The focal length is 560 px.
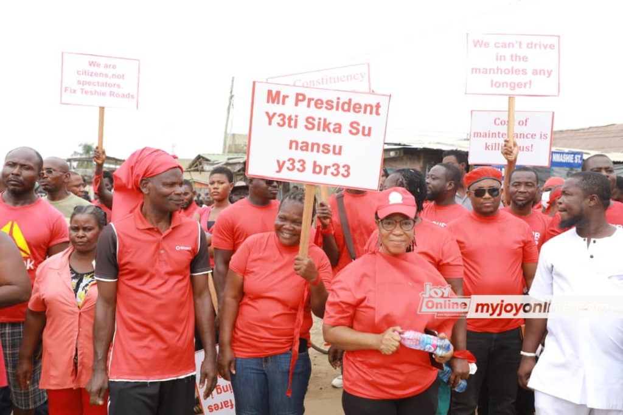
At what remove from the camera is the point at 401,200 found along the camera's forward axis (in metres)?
3.16

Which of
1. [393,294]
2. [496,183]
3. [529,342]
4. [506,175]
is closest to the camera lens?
[393,294]

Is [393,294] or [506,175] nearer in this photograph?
[393,294]

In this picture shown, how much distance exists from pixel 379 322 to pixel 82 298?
2122 millimetres

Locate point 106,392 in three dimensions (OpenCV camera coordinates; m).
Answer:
(-1.25, 1.13, 3.42)

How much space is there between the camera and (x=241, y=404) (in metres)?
3.71

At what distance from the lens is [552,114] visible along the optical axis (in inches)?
283

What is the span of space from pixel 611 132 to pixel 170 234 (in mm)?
24855

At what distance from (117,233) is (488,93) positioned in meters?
4.07

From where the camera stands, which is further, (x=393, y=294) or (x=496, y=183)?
(x=496, y=183)

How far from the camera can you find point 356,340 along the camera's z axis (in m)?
3.01

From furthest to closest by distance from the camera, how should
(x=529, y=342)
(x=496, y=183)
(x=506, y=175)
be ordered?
(x=506, y=175), (x=496, y=183), (x=529, y=342)

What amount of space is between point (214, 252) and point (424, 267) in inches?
86.6

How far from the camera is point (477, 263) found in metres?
4.32

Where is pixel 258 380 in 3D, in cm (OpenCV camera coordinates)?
(-34, 113, 368)

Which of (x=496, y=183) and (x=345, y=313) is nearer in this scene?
(x=345, y=313)

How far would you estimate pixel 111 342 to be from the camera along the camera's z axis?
3.36 metres

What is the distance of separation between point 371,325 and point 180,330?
3.86 ft

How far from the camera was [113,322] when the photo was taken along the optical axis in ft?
10.9

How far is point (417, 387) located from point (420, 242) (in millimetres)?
1015

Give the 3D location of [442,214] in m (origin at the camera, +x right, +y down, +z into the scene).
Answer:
(1.21, 0.06, 5.17)

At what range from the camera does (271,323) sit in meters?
3.66

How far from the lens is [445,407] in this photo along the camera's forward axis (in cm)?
398
